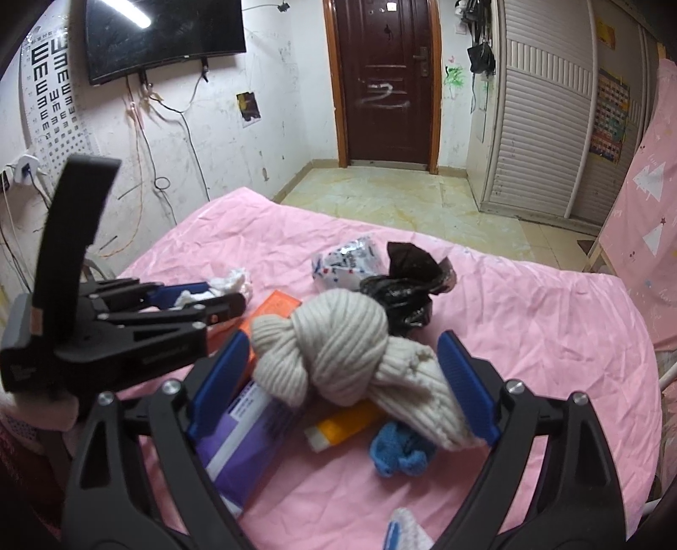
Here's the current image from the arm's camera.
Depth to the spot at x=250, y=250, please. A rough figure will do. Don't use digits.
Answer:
Twenty-five centimetres
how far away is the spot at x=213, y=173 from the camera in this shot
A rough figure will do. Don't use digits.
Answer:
One hundred seventeen centimetres
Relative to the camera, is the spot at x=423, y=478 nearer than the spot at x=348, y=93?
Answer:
Yes
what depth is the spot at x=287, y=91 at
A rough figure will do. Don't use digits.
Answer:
One hundred sixty-nine centimetres
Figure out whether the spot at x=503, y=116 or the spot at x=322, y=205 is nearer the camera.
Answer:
The spot at x=503, y=116
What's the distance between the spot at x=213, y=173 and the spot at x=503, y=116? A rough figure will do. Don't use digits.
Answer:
One hundred sixty-eight centimetres
